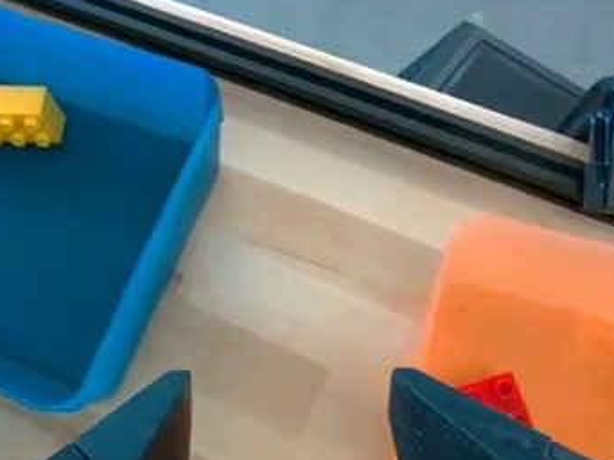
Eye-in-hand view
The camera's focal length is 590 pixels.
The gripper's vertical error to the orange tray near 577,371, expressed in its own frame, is 0.086 metres down.
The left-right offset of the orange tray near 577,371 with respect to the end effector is 0.162 metres to the right.
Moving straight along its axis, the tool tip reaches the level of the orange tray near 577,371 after 0.181 metres.
